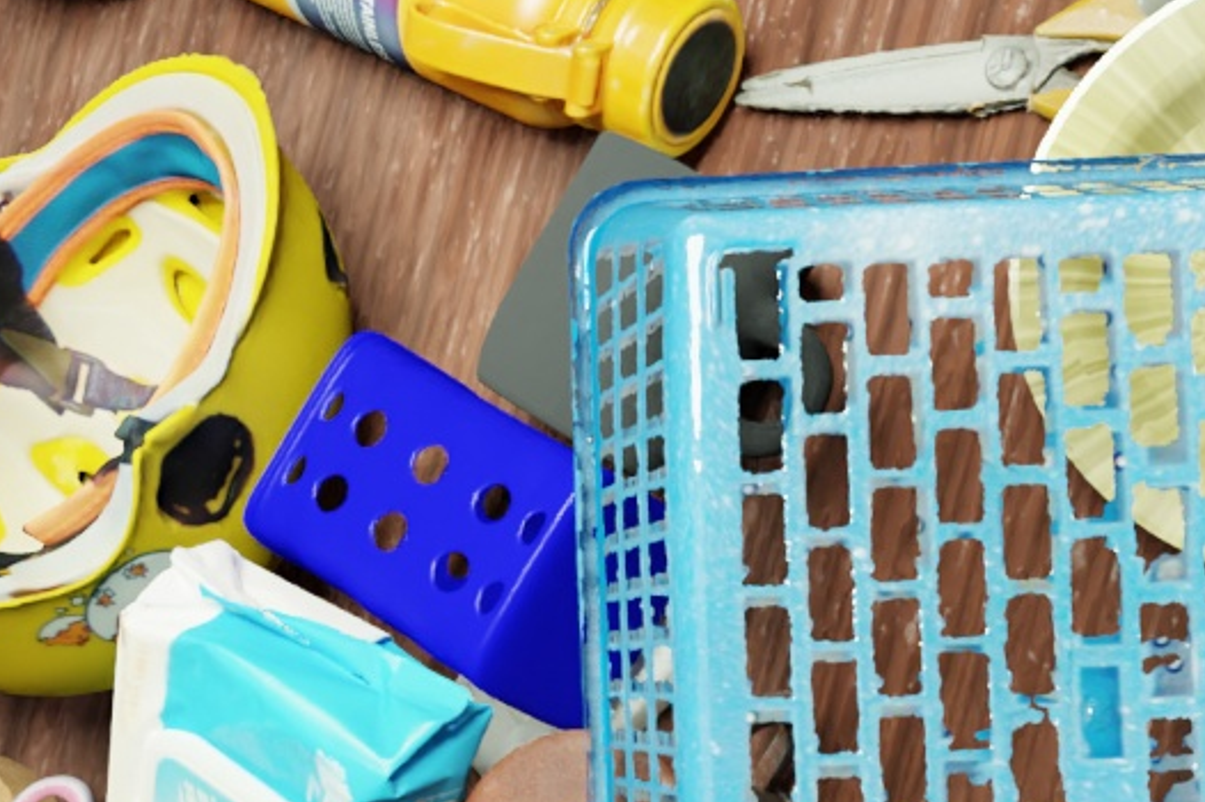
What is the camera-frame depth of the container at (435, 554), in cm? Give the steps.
Edges: (245, 508), (585, 715)
Real size across the view ≈ 13.2 cm
Apparent size = √((585 - 245)² + (715 - 508)²) = 398 px
Focal length ≈ 2100 px
Depth = focal length · real size / apparent size = 2100 · 13.2 / 398 = 69.6 cm
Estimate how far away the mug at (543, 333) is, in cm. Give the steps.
Edges: (542, 228), (837, 402)
Real size across the view ≈ 11.5 cm
Apparent size = √((837 - 542)² + (402 - 228)²) = 342 px
Depth = focal length · real size / apparent size = 2100 · 11.5 / 342 = 70.6 cm
